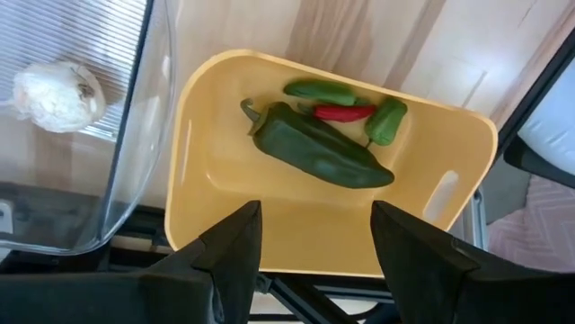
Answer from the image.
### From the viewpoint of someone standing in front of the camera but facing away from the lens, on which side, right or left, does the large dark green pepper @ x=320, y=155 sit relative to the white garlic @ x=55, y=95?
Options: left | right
right

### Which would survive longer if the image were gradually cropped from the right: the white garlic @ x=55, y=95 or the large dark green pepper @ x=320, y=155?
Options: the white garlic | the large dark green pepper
the white garlic

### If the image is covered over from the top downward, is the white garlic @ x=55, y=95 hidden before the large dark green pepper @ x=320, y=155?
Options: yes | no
yes

